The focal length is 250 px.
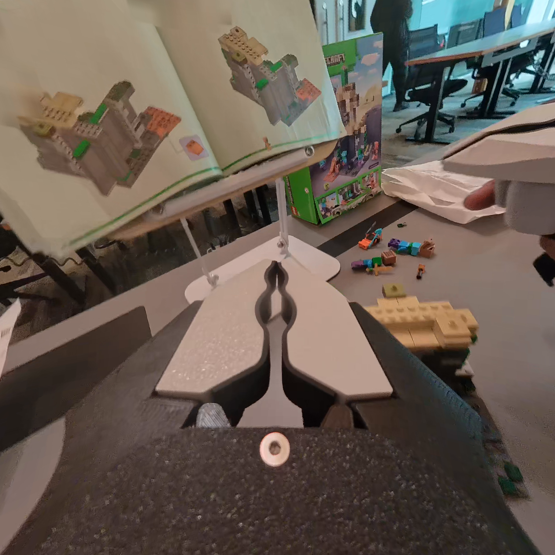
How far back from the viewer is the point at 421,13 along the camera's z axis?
444.5 cm

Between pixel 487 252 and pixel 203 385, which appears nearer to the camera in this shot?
pixel 203 385

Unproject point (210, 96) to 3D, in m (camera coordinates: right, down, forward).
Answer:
(-0.068, -0.185, 0.253)

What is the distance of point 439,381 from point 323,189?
1.459ft

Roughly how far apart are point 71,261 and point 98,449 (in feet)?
9.197

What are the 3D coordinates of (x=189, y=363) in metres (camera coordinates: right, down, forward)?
(-0.025, 0.024, 0.070)

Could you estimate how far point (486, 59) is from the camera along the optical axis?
2.238 m

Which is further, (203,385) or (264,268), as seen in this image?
(264,268)

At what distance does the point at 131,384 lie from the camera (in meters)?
0.064

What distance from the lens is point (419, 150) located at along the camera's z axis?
2.694 meters

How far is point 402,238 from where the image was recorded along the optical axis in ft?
1.372

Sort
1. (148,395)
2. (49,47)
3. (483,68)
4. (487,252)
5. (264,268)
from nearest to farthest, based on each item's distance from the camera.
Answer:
(148,395) < (264,268) < (49,47) < (487,252) < (483,68)

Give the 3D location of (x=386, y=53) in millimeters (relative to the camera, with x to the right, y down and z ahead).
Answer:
(1300, -2674, 2950)

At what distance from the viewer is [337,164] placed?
0.461 metres

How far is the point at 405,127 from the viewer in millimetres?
3519

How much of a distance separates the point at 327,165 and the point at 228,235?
164.8cm

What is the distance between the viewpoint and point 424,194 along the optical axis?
0.462 metres

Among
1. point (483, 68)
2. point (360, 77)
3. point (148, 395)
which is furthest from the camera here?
point (483, 68)

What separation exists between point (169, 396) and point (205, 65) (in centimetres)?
30.6

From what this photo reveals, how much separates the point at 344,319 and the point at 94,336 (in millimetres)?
428

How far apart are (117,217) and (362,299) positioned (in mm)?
295

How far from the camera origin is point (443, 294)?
12.29 inches

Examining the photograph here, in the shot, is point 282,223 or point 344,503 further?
point 282,223
